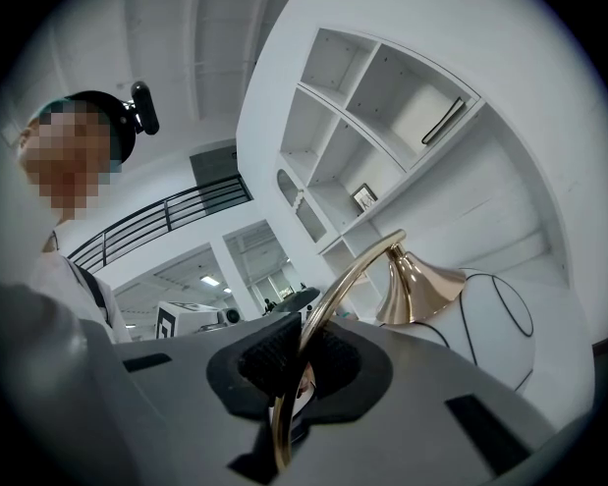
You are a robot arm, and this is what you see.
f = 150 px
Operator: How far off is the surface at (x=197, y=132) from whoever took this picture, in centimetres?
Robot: 274.5 cm
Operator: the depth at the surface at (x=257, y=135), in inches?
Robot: 59.7 in
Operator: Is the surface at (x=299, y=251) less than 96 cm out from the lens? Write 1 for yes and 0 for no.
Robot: 0
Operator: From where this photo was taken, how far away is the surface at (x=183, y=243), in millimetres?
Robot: 1942 mm
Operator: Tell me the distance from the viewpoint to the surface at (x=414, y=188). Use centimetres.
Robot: 53.5 cm
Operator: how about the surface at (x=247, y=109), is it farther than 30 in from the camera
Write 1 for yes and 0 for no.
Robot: 1
